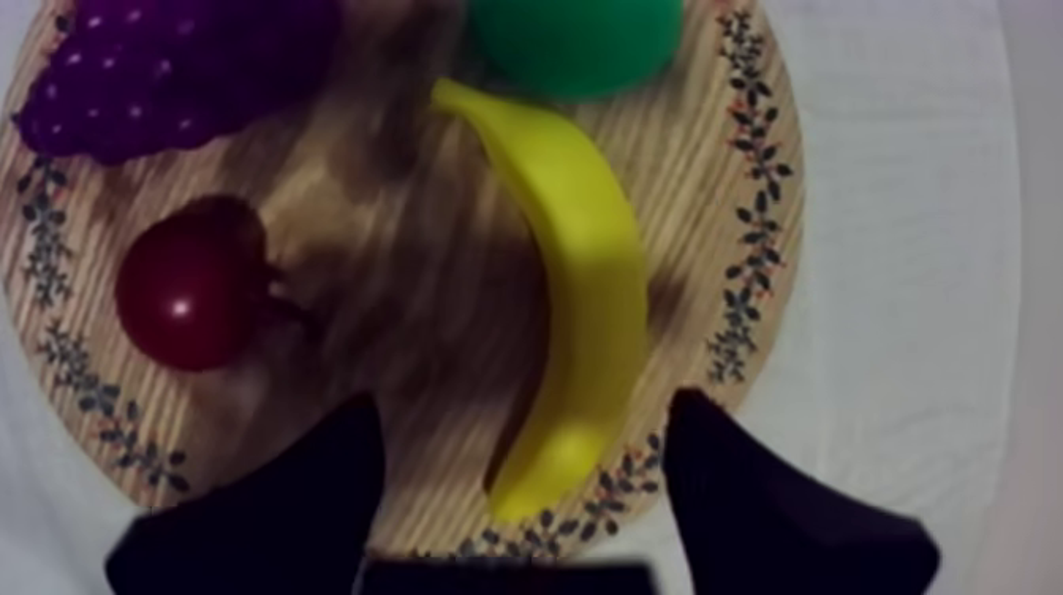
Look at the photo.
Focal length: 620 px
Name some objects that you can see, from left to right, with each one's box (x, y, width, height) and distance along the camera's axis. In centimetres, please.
1. round wooden board: [0, 0, 804, 557], 20.4 cm
2. purple grape bunch: [16, 0, 326, 165], 12.8 cm
3. red toy fruit: [115, 196, 186, 176], 14.4 cm
4. yellow banana: [432, 79, 215, 442], 18.3 cm
5. green toy fruit: [470, 0, 213, 101], 16.5 cm

